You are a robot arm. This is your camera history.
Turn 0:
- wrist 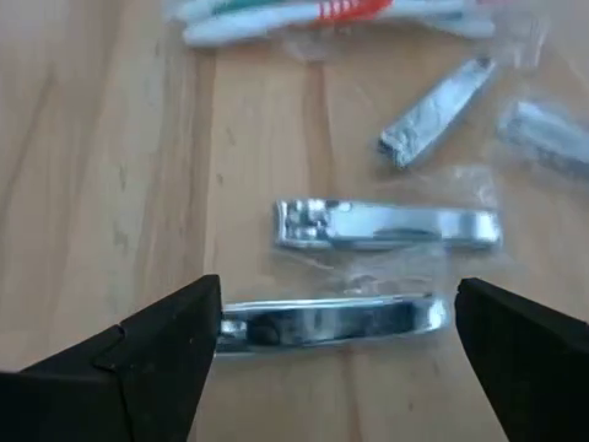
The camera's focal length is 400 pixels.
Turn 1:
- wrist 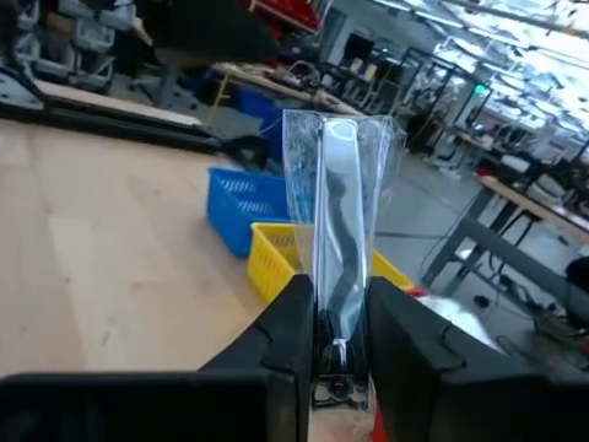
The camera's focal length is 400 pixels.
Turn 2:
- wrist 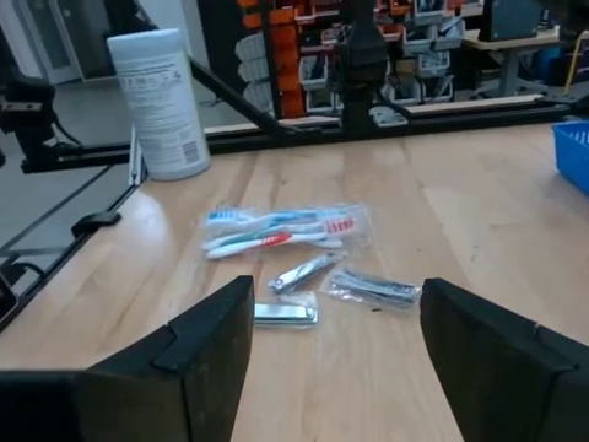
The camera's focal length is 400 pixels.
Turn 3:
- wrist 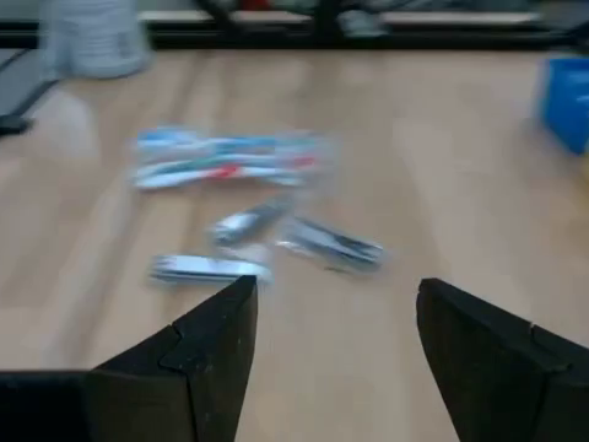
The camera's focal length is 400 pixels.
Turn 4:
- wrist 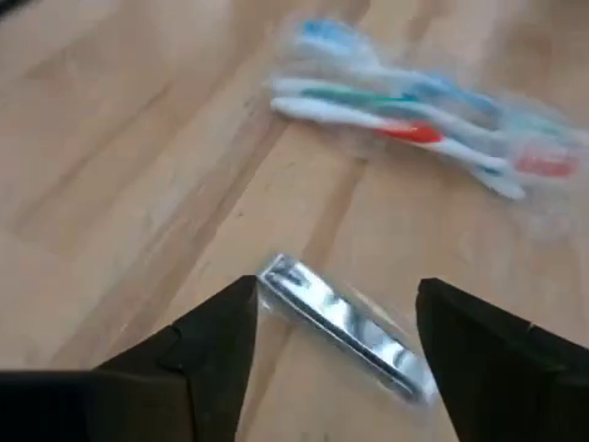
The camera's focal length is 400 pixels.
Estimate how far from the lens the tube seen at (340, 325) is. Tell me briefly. Maybe 14.5 cm.
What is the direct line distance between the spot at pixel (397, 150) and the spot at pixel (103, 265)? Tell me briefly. approx 15.2 cm
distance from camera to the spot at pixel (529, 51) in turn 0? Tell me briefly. Somewhere near 17.1 cm.
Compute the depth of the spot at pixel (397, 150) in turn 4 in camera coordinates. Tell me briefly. Looks like 21.3 cm.
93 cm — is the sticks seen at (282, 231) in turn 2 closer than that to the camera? yes
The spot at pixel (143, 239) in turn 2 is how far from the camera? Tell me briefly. Roughly 46.7 cm.
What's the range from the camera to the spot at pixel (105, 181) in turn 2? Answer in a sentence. I'd estimate 70.0 cm.
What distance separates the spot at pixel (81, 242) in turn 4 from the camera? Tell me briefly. Approximately 15.7 cm.
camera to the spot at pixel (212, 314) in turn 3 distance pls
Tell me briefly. Estimated at 8.0 cm.
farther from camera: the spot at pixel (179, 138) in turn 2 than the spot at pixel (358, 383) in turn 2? yes
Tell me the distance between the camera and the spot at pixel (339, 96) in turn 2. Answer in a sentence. The depth is 67.8 cm.
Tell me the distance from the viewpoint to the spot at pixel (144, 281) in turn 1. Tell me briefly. Close to 33.5 cm.
